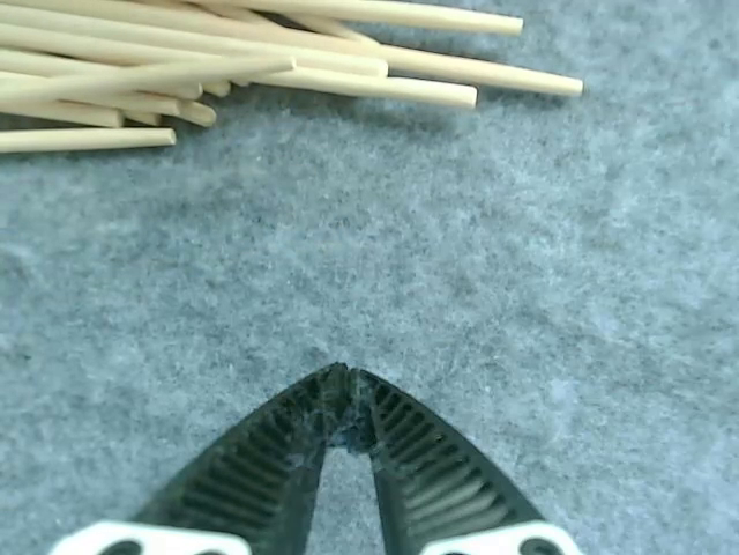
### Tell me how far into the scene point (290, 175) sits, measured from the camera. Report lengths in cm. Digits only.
15

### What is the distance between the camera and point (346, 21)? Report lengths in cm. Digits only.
15

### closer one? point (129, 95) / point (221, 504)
point (221, 504)

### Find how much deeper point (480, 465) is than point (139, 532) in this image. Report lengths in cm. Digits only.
2

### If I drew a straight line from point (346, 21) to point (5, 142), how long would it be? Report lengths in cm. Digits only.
10

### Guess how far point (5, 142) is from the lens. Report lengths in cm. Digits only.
14

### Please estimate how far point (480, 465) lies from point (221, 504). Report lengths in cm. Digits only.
4

